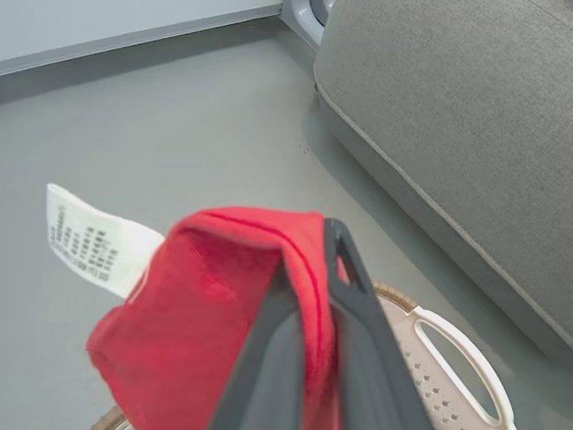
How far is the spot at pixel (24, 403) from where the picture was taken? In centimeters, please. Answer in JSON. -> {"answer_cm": 40.9}
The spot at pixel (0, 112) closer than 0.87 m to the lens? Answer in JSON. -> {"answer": true}
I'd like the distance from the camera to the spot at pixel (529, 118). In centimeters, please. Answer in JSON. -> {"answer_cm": 35.3}
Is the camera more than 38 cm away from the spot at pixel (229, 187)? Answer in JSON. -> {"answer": true}
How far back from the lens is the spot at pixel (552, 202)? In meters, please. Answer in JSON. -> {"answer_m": 0.357}
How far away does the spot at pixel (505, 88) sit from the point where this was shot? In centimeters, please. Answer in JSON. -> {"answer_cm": 36.3}
